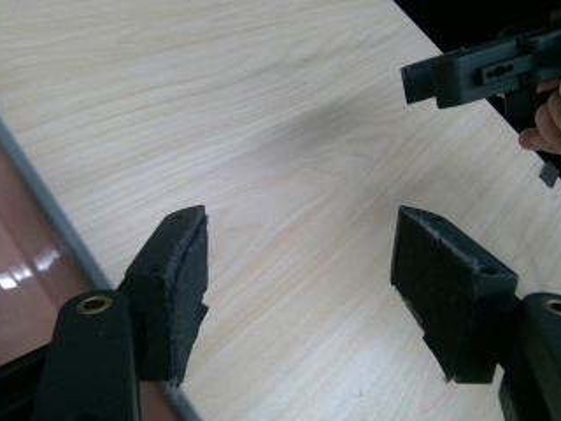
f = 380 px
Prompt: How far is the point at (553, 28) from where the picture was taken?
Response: Looking through the camera, the point at (553, 28) is about 209 mm away.

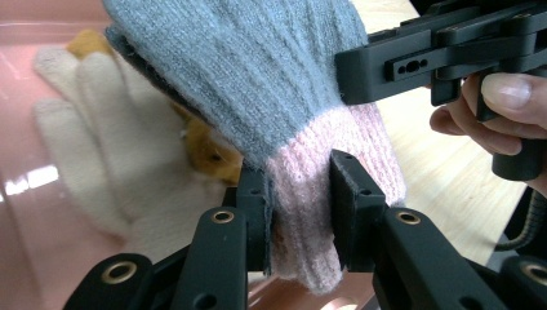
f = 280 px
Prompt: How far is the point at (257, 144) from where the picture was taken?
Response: Looking through the camera, the point at (257, 144) is about 88 mm away.

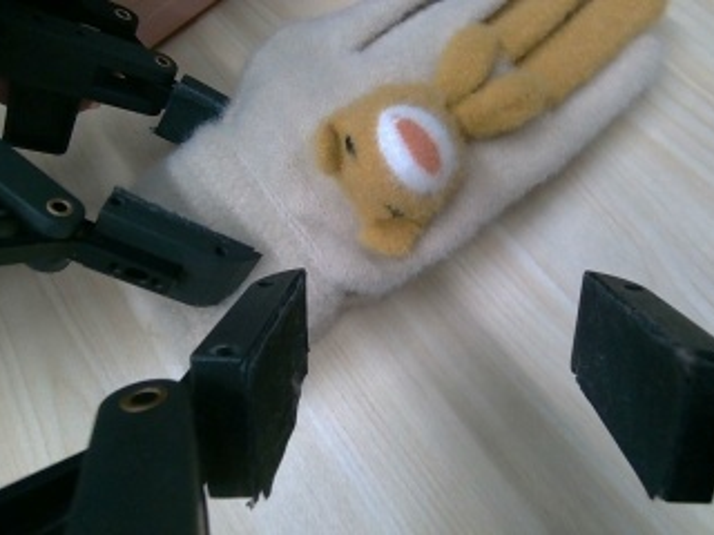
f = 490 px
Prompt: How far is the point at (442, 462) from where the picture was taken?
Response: Looking through the camera, the point at (442, 462) is about 145 mm away.

